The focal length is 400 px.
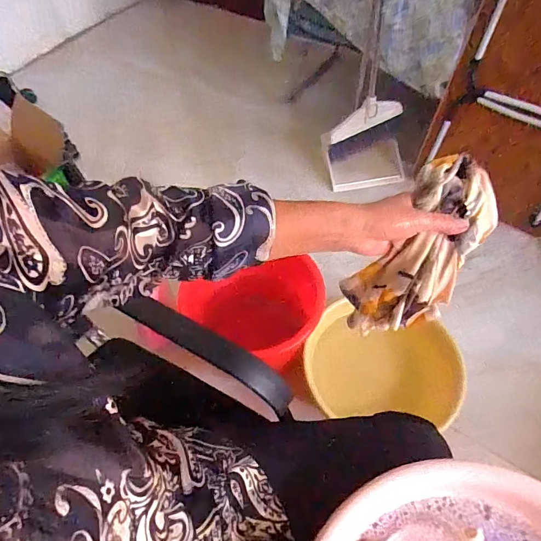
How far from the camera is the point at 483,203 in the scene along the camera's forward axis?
0.48m

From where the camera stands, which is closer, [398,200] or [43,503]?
[43,503]

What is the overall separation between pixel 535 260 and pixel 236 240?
1.22 meters

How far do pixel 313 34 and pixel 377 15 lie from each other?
0.25 metres

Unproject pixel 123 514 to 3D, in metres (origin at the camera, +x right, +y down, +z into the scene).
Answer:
(-0.084, 0.140, 0.231)

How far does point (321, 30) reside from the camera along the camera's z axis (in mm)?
1434

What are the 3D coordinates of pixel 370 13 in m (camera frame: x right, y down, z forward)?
(0.324, -0.829, 1.300)

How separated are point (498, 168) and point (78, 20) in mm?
1762

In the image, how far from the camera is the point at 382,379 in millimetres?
1009

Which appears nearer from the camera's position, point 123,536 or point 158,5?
point 123,536

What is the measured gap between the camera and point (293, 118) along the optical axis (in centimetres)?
178.9

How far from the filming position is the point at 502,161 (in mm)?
1271

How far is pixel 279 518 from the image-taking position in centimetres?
46.2

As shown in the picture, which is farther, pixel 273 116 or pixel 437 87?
pixel 273 116

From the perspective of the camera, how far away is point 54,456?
20.6 centimetres

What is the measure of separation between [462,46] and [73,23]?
1.54 meters

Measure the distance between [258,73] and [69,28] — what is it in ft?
2.72

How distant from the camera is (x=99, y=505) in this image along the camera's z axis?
0.22 m

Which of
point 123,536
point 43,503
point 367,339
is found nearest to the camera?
point 43,503

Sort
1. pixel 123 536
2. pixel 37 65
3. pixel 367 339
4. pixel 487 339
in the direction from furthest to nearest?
pixel 37 65
pixel 487 339
pixel 367 339
pixel 123 536

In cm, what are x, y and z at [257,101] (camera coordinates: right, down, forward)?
(-6.0, -75.0, 179.0)

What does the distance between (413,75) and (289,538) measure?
1382mm

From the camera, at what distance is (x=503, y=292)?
1263 mm
